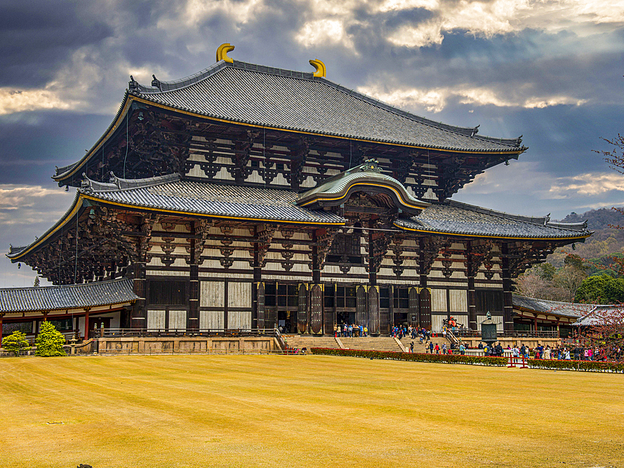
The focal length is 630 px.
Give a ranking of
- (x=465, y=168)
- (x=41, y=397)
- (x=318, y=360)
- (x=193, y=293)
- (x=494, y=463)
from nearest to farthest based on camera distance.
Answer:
1. (x=494, y=463)
2. (x=41, y=397)
3. (x=318, y=360)
4. (x=193, y=293)
5. (x=465, y=168)

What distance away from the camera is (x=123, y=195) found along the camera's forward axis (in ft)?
114

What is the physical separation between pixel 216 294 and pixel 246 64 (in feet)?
71.2

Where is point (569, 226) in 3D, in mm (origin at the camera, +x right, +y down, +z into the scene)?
(19190, -578, 46183)

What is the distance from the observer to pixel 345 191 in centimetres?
3943

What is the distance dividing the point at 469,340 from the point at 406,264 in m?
6.97

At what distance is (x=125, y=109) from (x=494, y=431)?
33324 millimetres

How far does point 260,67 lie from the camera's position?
5201cm

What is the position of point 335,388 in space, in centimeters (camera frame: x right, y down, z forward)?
(66, 423, 1713)

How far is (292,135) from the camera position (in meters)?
42.4

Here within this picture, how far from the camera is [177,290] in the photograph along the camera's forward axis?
3759 centimetres

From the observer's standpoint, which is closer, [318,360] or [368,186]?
[318,360]

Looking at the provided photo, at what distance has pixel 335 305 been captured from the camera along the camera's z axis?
140 ft

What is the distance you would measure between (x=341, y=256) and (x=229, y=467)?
3531 centimetres

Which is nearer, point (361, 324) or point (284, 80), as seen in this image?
point (361, 324)

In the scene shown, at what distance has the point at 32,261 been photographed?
181 feet

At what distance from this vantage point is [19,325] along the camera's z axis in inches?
1630

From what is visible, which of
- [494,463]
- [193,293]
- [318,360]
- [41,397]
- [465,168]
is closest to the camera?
[494,463]

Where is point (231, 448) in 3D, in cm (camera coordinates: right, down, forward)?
(-118, 317, 926)

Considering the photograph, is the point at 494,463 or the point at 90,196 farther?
the point at 90,196

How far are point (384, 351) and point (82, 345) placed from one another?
54.0 ft

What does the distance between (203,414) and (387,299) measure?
3280 centimetres

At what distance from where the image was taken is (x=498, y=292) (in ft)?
154
